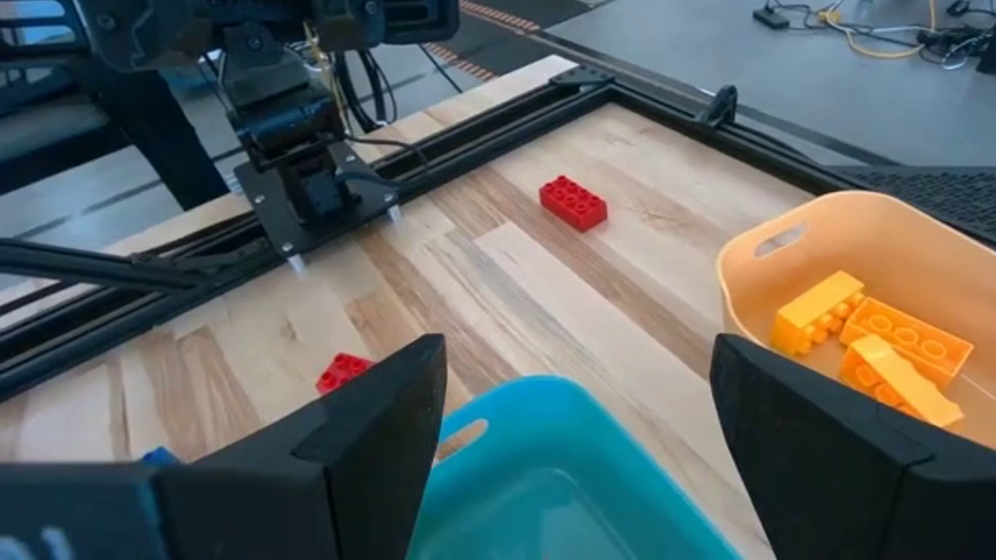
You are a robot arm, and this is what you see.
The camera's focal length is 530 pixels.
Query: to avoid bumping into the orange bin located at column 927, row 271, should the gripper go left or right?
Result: left
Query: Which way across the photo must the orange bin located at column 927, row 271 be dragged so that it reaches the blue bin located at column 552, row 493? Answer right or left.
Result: left
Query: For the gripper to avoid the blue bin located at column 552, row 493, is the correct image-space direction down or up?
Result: up
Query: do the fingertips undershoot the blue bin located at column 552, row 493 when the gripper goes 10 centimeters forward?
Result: yep
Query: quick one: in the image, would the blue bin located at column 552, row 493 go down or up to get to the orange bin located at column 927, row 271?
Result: up
